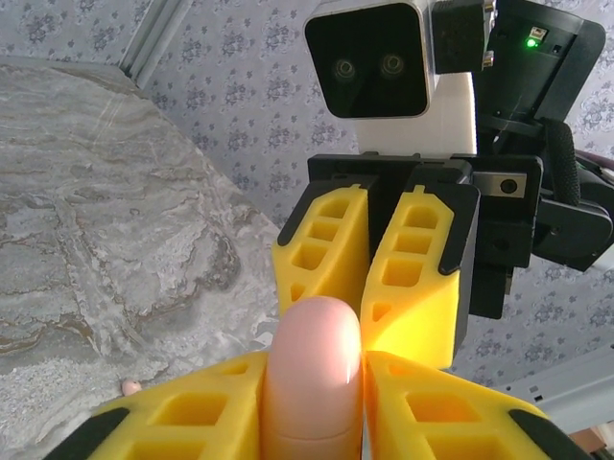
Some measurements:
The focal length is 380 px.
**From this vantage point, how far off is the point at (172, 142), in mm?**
Roughly 639 mm

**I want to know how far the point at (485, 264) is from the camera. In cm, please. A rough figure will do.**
Roughly 15 cm

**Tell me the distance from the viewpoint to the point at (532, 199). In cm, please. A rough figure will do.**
Roughly 15 cm

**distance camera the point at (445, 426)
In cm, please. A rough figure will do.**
Roughly 6 cm

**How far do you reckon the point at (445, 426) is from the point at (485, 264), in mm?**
Roughly 111 mm

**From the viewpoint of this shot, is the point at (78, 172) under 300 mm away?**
No

